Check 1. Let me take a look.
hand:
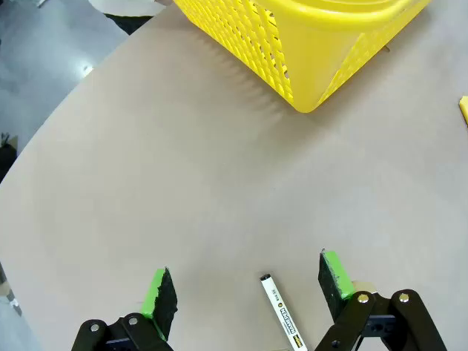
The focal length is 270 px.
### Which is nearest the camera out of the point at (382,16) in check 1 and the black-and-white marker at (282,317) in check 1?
The point at (382,16) in check 1.

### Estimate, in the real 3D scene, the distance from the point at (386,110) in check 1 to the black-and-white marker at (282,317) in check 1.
About 22.7 cm.

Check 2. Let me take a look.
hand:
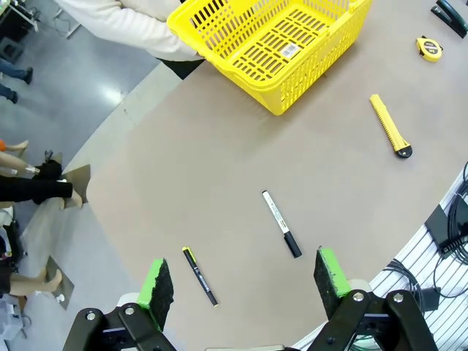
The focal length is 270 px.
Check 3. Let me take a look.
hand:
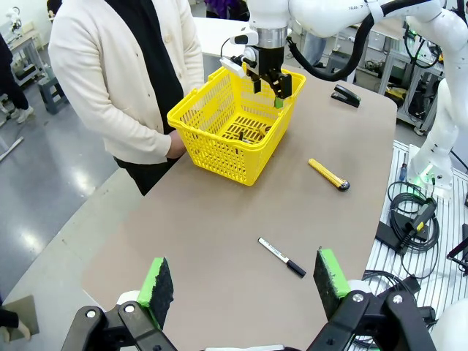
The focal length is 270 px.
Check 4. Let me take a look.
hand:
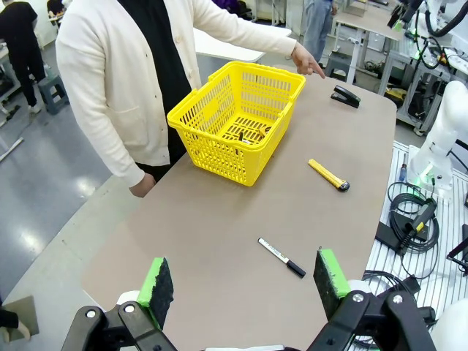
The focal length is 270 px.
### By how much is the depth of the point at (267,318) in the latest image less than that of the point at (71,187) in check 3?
143.3 cm.

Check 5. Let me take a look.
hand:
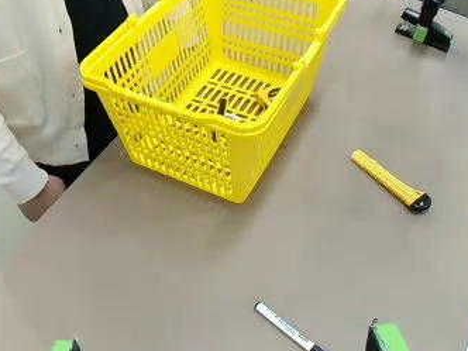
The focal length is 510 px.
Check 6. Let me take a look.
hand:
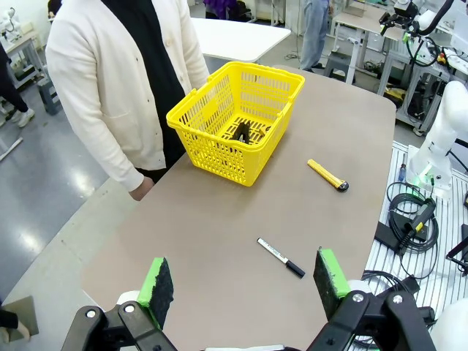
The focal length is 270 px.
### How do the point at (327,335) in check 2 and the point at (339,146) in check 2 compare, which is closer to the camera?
The point at (327,335) in check 2.

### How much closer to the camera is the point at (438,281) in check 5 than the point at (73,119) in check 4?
189.2 cm.

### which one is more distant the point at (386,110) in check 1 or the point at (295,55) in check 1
The point at (386,110) in check 1.

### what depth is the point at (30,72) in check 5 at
About 67.8 cm.

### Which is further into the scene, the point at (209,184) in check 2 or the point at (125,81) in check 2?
The point at (125,81) in check 2.

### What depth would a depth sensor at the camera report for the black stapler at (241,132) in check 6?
About 79.8 cm.

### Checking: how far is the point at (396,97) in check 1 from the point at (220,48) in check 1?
About 20.1 cm.

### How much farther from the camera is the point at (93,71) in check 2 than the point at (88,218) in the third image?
32.8 cm.

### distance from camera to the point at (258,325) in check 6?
About 49.0 cm.

